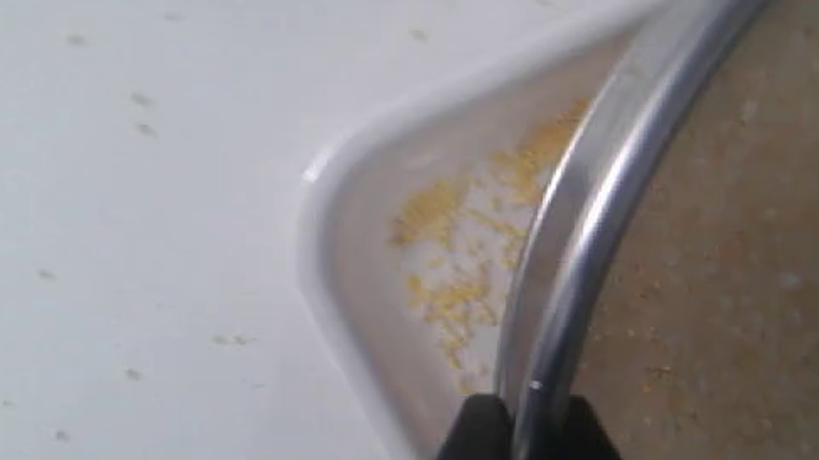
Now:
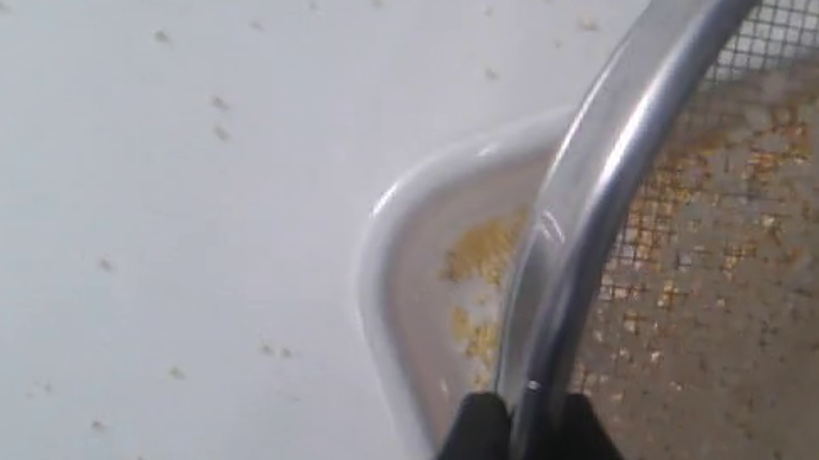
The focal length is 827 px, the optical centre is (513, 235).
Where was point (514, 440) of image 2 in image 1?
on the gripper
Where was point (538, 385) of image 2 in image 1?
moved
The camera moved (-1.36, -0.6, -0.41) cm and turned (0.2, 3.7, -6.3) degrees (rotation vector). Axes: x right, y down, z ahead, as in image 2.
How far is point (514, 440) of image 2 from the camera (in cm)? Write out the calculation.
In image 1: it moves with the camera, so can't triangulate
Estimated depth: about 9.9 cm
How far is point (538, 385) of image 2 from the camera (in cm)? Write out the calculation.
In image 1: it moved, so can't triangulate
Estimated depth: about 9.8 cm
